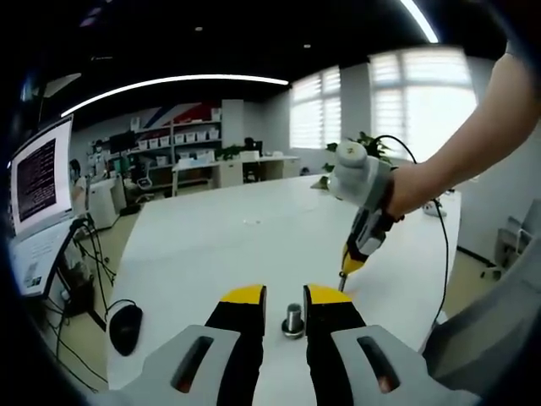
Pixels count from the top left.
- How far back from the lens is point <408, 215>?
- 679 millimetres
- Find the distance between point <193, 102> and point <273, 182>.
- 5337 millimetres
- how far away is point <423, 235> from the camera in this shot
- 496 millimetres
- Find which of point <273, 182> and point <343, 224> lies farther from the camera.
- point <273, 182>
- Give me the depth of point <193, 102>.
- 4528 millimetres
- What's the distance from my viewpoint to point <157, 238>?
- 493 millimetres
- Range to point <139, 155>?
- 3986 millimetres
